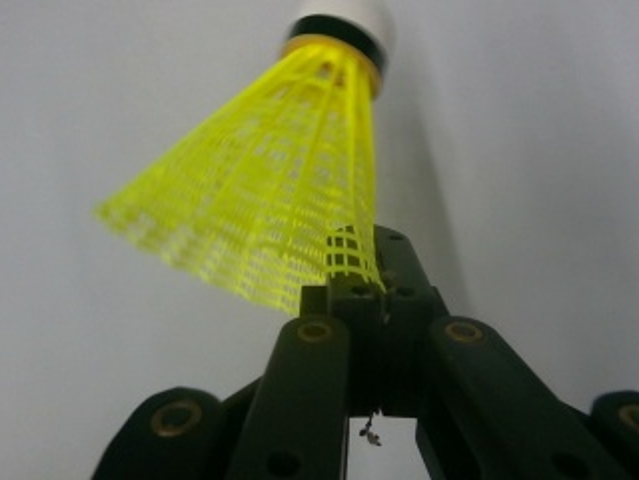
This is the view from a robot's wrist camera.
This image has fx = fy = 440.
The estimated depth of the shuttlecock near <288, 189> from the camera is 8.3 cm.
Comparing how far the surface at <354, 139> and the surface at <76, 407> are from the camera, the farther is the surface at <76, 407>.
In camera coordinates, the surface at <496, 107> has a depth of 15.4 cm.
